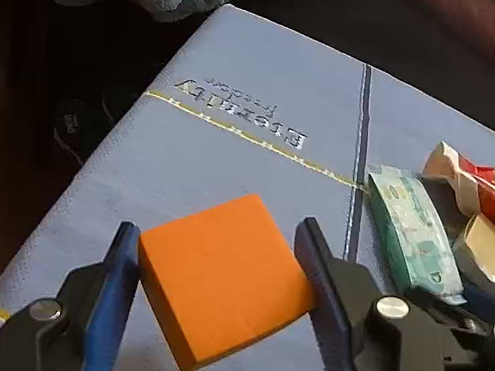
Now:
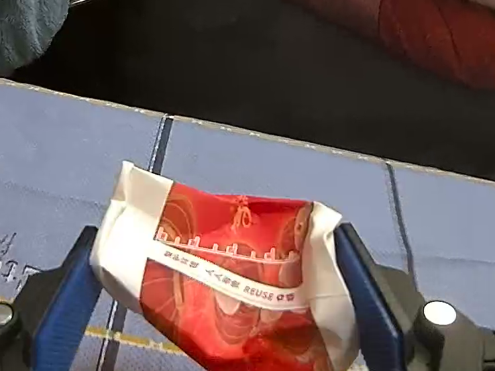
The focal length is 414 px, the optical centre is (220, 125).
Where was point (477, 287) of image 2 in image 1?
out of view
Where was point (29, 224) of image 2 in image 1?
[285, 103]
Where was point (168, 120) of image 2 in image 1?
[369, 69]
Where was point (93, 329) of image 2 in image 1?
[344, 179]
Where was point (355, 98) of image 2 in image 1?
[465, 103]
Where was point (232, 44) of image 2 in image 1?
[370, 41]
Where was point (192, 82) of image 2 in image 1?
hidden
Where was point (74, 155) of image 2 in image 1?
[308, 69]
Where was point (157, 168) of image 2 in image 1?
[367, 93]
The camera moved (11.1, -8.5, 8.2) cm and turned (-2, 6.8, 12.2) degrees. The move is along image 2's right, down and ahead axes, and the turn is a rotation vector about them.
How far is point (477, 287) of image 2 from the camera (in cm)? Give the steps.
Same point in image 1: out of view, so can't triangulate
Depth ≈ 22.2 cm
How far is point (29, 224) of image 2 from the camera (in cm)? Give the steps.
Same point in image 1: (285, 103)
Lens distortion: too large to triangulate
Depth ≈ 20.6 cm
